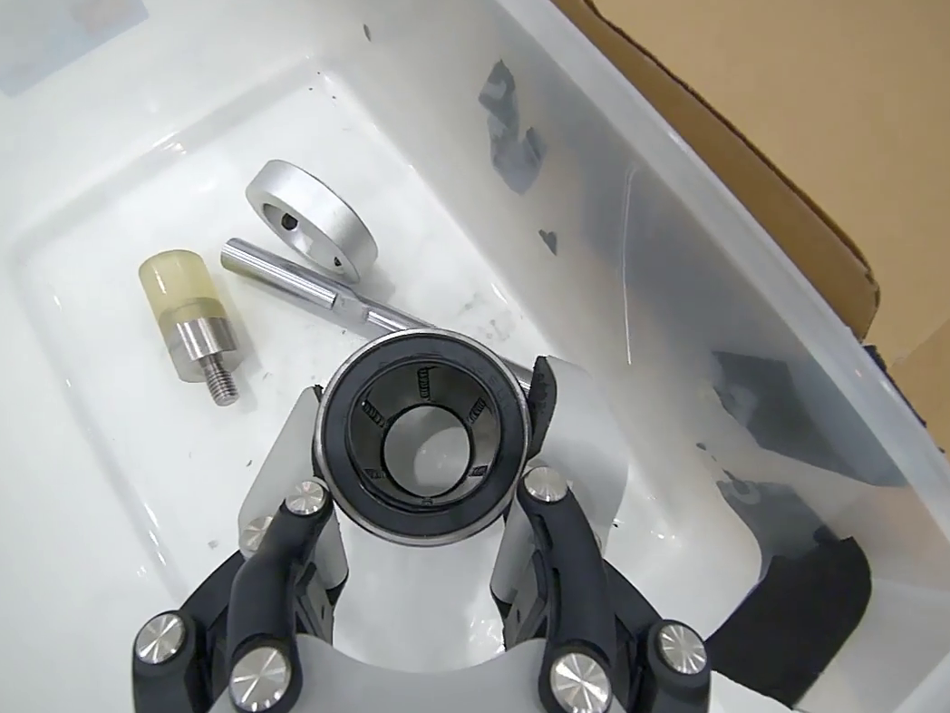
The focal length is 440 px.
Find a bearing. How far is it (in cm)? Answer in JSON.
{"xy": [345, 463], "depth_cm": 10.2}
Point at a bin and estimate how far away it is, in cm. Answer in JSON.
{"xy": [790, 327], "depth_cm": 8.2}
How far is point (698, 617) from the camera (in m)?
0.15
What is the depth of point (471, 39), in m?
0.11
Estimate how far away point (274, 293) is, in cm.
18.0
